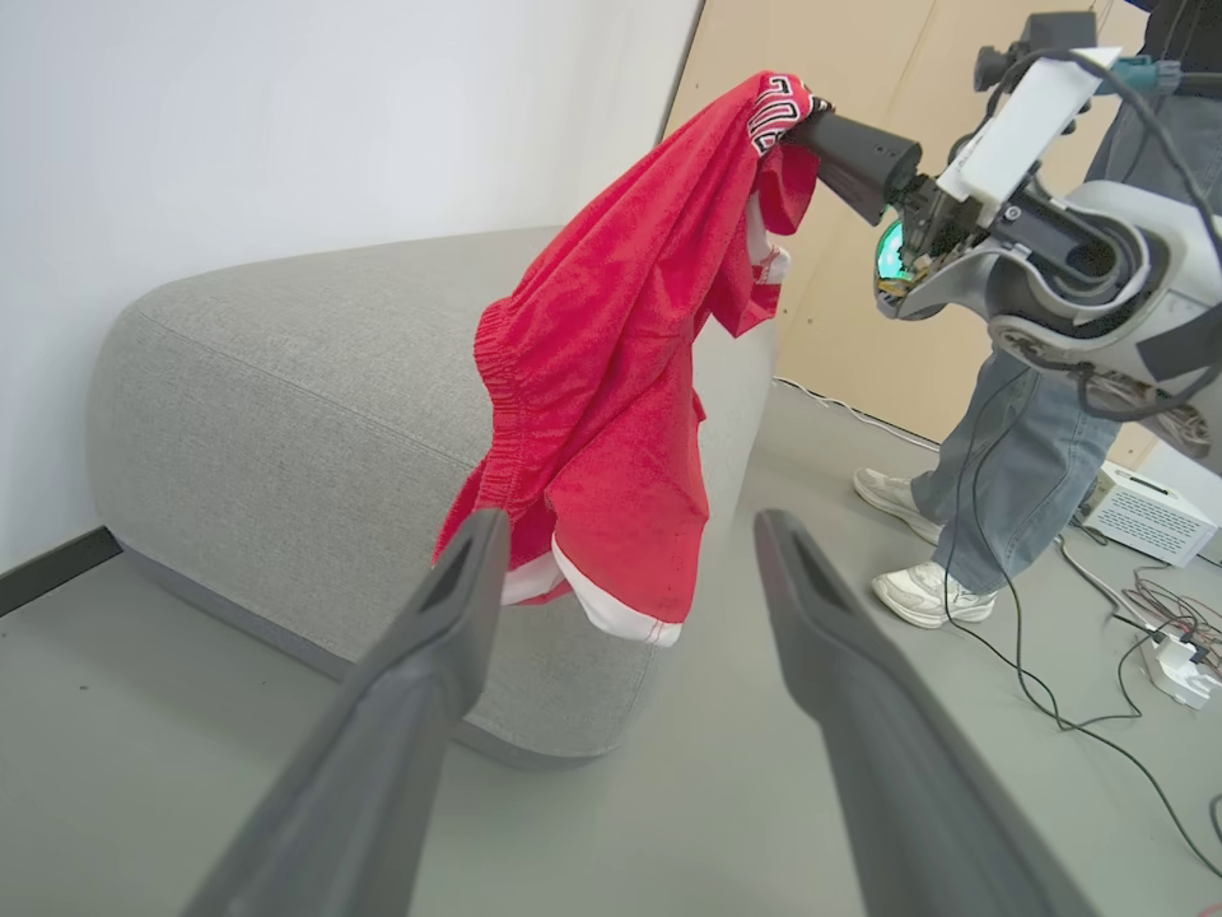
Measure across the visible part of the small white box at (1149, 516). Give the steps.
Physical size ≈ 19.4 cm
Endpoints: (1135, 548), (1163, 485)
Size in pixels = √((1163 - 1135)² + (548 - 485)²) = 69 px
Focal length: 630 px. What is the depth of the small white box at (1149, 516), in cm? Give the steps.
Distance from the camera = focal length · physical size / size in pixels = 630 · 19.4 / 69 = 177.1 cm
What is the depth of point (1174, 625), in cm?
134.3
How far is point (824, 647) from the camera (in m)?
0.08
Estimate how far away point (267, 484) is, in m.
0.47
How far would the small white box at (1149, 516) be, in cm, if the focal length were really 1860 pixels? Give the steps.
Distance from the camera = focal length · physical size / size in pixels = 1860 · 19.4 / 69 = 523.0 cm
